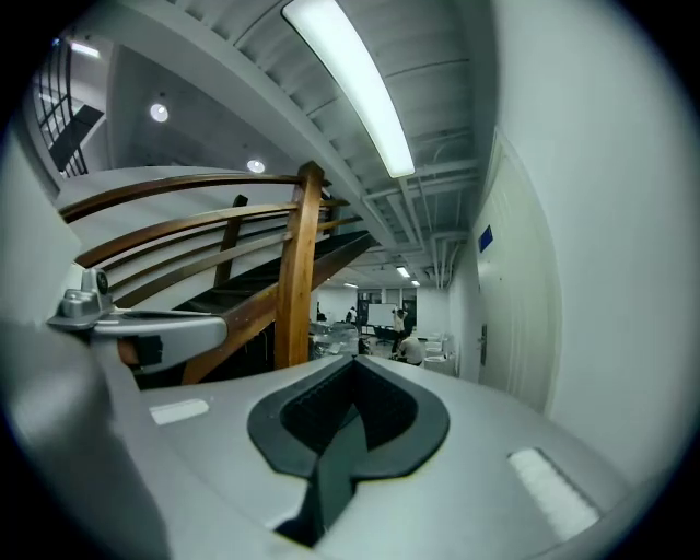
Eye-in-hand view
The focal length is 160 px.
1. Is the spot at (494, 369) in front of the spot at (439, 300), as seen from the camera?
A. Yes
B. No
A
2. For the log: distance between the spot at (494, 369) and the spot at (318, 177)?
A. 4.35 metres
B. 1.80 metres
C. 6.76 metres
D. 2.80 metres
B
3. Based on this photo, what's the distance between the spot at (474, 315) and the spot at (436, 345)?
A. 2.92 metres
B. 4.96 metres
A
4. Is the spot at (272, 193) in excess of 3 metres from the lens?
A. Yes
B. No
B
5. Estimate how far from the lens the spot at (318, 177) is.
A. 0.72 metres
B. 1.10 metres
B
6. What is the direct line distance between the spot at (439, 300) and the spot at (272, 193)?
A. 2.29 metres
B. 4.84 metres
B
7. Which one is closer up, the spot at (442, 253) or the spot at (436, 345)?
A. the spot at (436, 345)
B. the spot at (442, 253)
B
